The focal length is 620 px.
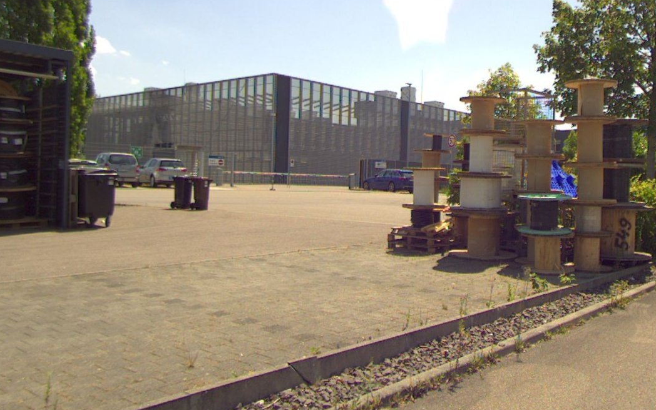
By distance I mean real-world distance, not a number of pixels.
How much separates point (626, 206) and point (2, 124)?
1191cm

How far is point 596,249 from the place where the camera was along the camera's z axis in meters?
9.59

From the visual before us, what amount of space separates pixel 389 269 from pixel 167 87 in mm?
58995

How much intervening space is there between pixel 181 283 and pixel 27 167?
9279mm

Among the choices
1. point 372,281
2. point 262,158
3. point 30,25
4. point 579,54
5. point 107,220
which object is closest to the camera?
point 372,281

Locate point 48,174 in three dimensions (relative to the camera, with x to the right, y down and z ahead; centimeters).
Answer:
(-583, -65, 1400)

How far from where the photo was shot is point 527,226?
342 inches

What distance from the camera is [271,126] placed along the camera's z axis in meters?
52.9

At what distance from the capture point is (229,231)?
1252 centimetres

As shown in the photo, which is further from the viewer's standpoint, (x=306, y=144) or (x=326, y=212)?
(x=306, y=144)

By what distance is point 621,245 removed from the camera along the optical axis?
9545mm

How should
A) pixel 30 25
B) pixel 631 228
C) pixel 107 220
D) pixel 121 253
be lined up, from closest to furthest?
1. pixel 121 253
2. pixel 631 228
3. pixel 107 220
4. pixel 30 25

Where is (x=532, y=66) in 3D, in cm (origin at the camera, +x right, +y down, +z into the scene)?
(780, -511, 2257)

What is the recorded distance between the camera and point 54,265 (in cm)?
846

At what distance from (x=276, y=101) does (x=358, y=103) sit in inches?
410

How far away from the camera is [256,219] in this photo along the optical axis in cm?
1496

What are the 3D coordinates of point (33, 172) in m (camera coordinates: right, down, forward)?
(-6.36, -0.71, 14.52)

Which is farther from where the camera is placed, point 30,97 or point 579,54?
point 579,54

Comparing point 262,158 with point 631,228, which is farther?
point 262,158

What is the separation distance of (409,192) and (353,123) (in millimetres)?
49572

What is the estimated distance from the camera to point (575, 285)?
7.64 meters

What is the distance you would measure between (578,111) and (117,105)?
224 ft

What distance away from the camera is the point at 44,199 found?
13.8 metres
